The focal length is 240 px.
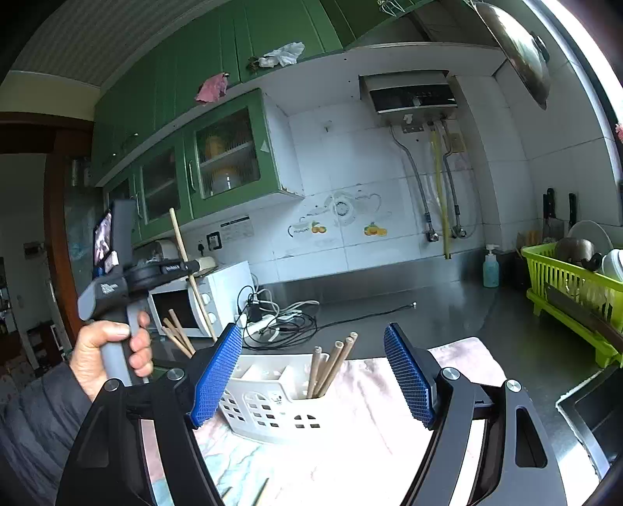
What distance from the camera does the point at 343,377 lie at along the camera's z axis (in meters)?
0.465

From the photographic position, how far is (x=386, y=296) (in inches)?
37.99

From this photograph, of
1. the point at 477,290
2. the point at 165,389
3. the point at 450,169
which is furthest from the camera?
the point at 450,169

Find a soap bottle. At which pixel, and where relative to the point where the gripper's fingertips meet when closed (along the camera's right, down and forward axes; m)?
(490, 268), offset (0.685, -0.022, 0.600)

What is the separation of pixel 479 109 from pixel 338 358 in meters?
1.064

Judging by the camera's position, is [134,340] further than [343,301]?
No

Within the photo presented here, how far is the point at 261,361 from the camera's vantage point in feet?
1.146

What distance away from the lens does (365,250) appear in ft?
3.356

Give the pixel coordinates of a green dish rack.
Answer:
(577, 295)

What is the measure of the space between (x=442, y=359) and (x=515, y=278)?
1.843 feet

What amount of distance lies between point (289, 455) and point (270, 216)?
974 mm

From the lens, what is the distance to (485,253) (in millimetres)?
786

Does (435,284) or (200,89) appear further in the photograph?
(435,284)

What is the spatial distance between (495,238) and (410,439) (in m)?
0.880

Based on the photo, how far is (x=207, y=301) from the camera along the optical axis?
0.813m

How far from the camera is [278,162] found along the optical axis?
754mm

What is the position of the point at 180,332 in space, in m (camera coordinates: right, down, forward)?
(-0.193, 0.100, 0.308)

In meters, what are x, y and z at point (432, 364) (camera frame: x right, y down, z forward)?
(0.050, 0.041, 0.083)

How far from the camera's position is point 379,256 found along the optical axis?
39.90 inches

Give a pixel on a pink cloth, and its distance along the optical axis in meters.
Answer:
(389, 388), 0.391 meters
